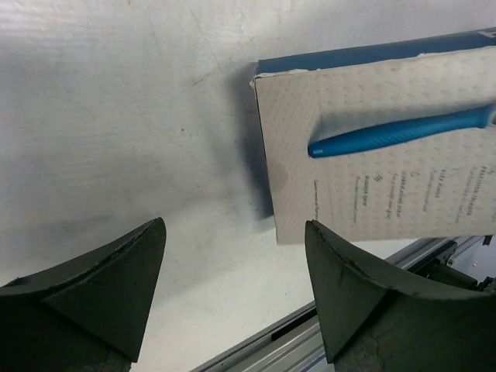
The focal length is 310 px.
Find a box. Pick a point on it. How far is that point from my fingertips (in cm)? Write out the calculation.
Where the fingertips would meet: pixel (236, 224), depth ≈ 14.9 cm
Box: pixel (429, 186), depth ≈ 16.8 cm
Ahead = object depth − fingertip depth = 16.8 − 14.9 = 1.9 cm
Right of the fingertips ≈ 10.7 cm
Down from the fingertips ≈ -1.9 cm
Distance = √(ahead² + right² + down²) = √(1.9² + 10.7² + (-1.9)²) = 11.0 cm
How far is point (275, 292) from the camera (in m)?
0.262
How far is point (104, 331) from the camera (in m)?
0.086
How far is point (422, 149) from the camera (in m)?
0.156
